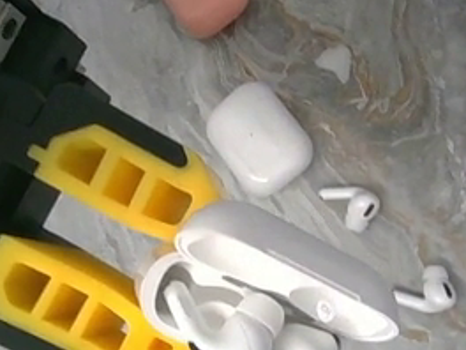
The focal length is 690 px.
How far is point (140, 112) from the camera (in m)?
0.418
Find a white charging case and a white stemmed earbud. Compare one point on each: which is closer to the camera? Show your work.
White charging case: at (235, 246), depth ≈ 15.7 cm
White stemmed earbud: at (364, 207), depth ≈ 35.0 cm
Depths: 15.7 < 35.0
Closer to the camera: white charging case
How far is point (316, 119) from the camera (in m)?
0.380
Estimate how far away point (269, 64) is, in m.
0.394
